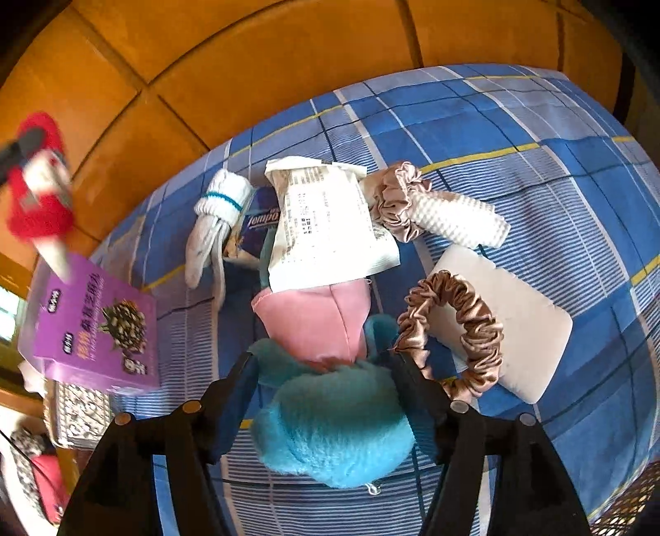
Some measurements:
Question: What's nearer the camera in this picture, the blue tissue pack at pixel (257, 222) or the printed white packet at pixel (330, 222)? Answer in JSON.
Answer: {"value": "printed white packet"}

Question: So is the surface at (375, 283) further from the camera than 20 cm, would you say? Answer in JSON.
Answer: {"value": false}

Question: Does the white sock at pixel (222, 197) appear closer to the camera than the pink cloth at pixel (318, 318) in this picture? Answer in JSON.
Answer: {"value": false}

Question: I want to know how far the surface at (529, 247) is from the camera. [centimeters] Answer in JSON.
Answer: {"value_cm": 13.3}

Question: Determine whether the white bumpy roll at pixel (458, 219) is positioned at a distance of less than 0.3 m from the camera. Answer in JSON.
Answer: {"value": true}

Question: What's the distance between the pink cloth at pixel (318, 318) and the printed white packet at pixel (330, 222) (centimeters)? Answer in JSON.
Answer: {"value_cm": 5.4}

